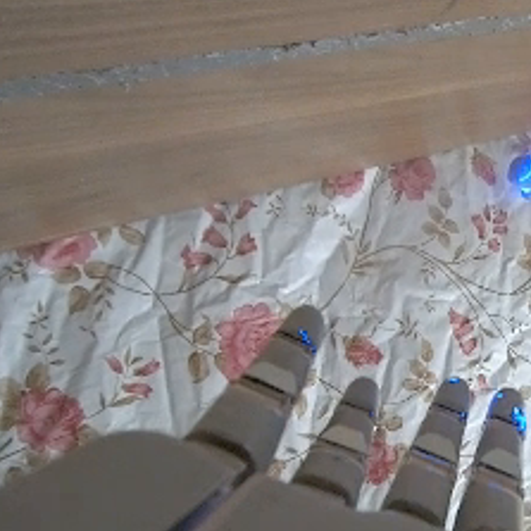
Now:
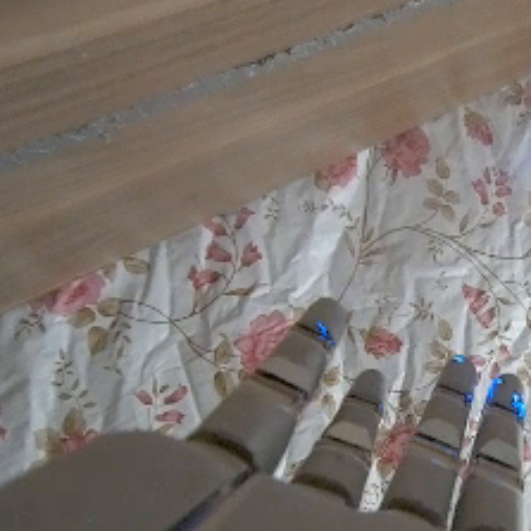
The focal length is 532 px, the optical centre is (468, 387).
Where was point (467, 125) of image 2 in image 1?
[474, 163]
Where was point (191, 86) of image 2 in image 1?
[216, 56]
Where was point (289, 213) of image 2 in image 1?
[290, 212]
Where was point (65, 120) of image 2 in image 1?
[89, 59]
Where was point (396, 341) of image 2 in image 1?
[377, 353]
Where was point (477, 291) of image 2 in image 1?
[463, 319]
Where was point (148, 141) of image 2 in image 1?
[166, 103]
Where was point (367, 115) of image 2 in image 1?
[379, 131]
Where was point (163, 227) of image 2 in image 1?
[164, 200]
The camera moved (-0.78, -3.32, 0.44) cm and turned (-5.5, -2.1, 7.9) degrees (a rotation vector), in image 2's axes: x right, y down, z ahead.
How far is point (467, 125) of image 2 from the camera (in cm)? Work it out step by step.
In image 1: (474, 163)
Lens distortion: small, but non-square pixels can throw off triangulation
Depth ≈ 64.7 cm
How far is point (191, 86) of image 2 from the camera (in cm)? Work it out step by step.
In image 1: (216, 56)
Lens distortion: small, but non-square pixels can throw off triangulation
Depth ≈ 30.0 cm
